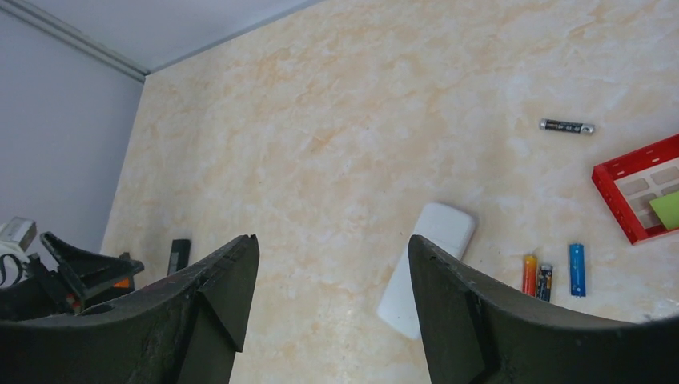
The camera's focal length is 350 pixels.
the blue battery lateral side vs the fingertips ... right
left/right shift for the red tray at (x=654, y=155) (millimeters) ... right: 250
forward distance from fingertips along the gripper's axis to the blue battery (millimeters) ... 70
